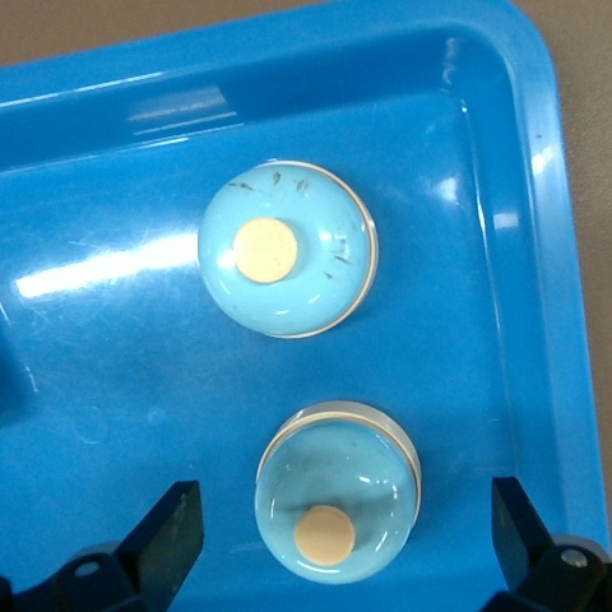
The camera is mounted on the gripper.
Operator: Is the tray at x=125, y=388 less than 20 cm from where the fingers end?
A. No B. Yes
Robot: B
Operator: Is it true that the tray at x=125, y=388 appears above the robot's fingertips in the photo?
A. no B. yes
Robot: B
